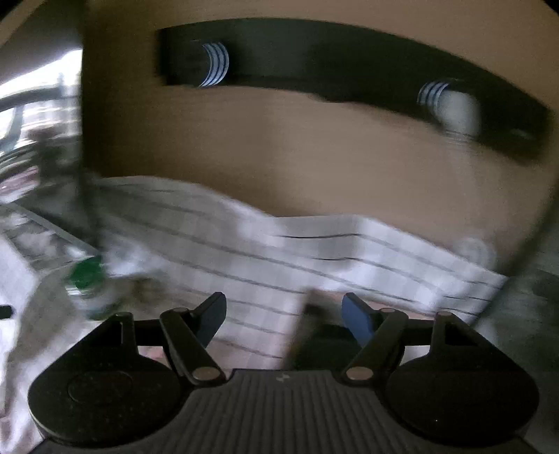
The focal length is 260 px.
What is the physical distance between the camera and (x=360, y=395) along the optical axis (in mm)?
50

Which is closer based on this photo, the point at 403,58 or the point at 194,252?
the point at 403,58

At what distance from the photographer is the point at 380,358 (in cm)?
6.2

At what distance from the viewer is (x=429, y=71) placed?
191 millimetres

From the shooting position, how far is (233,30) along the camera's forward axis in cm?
22.0

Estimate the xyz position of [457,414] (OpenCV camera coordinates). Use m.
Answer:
(0.038, 0.038, 0.038)

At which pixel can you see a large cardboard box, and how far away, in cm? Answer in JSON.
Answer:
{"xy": [280, 147], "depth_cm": 29.8}

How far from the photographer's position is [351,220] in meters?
0.326

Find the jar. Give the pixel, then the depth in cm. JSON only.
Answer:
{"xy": [87, 279], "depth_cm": 28.0}

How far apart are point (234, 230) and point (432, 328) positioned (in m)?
0.308

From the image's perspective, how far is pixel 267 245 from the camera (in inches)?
13.84

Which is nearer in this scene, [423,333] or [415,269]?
[423,333]

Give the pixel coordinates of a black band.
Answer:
(332, 66)

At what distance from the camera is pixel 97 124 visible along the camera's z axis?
0.328 m

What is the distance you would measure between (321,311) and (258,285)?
99mm

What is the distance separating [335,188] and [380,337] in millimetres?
256

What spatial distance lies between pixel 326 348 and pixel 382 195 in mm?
209

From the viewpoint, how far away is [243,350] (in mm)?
327

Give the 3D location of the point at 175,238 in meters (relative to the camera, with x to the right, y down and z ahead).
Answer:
(-0.163, -0.002, 0.363)

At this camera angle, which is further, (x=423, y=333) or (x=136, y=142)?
(x=136, y=142)
